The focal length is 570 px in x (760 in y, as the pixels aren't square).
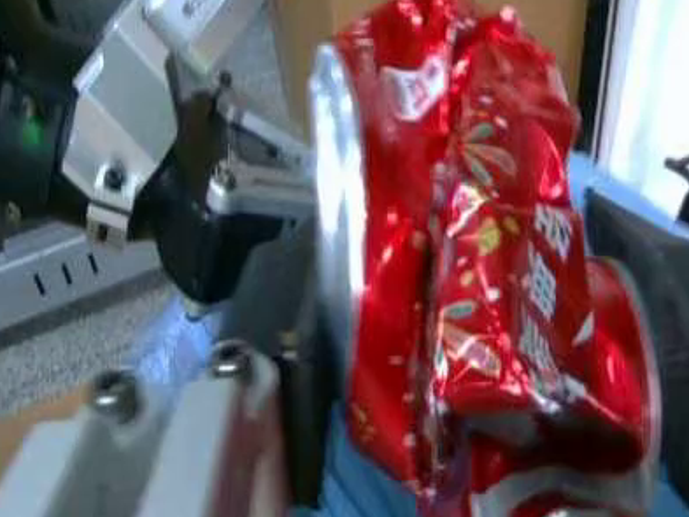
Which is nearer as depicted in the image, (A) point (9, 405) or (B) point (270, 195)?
(B) point (270, 195)

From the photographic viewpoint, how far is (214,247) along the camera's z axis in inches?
7.11

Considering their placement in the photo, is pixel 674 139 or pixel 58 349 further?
pixel 58 349

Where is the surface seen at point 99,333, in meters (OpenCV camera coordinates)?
(-0.305, 0.070, 0.750)

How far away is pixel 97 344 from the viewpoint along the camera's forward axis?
2.426ft

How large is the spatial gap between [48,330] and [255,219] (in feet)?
2.181

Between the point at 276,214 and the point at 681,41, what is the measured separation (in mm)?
492

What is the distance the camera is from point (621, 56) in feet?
1.977

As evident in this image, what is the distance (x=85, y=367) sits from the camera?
721 mm

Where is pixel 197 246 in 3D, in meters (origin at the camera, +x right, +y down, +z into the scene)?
(-0.045, -0.003, 0.181)

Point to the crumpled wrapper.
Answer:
(477,314)

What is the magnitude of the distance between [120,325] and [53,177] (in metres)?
0.613

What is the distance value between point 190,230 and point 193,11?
0.164 feet

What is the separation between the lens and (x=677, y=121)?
53.6 centimetres

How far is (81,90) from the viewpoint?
17.4 centimetres

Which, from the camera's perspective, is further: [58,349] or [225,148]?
[58,349]

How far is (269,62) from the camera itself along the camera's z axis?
120.1 centimetres

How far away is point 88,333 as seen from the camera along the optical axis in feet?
2.468
